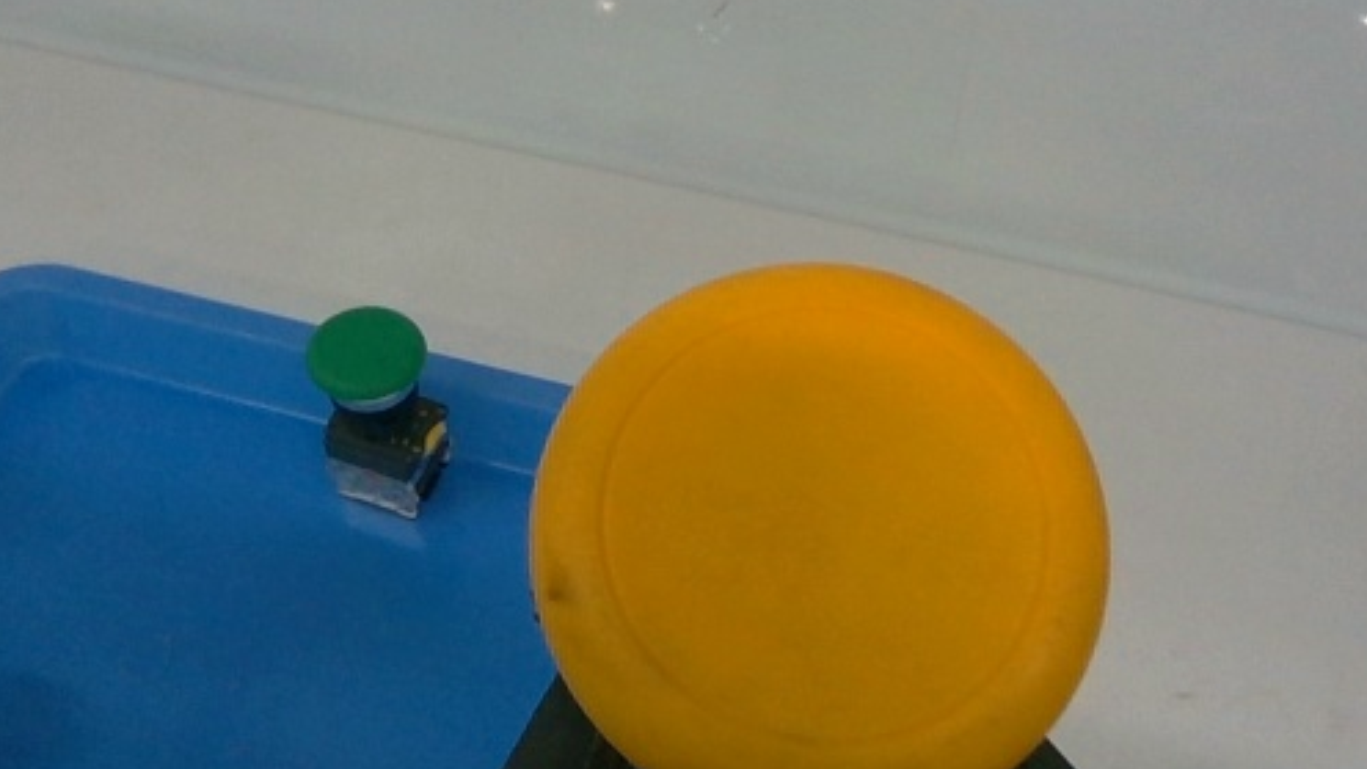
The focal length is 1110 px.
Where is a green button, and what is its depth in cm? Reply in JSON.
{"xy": [367, 351], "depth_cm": 34.7}
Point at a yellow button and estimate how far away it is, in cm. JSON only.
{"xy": [822, 519], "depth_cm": 6.9}
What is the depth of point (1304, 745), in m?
0.369
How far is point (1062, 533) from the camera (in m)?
0.069
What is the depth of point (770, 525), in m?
0.069
